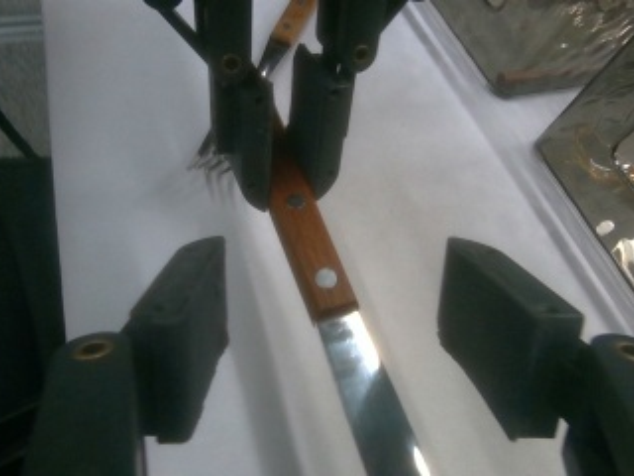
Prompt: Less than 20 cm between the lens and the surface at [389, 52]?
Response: nope

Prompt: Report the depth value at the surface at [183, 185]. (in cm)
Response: 19.1 cm

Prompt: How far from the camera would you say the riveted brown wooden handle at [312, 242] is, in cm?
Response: 12.4 cm

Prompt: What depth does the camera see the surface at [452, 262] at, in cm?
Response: 9.4 cm

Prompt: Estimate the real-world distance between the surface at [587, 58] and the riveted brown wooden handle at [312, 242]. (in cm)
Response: 22.7 cm

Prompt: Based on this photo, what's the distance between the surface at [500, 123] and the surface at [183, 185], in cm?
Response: 18.1 cm

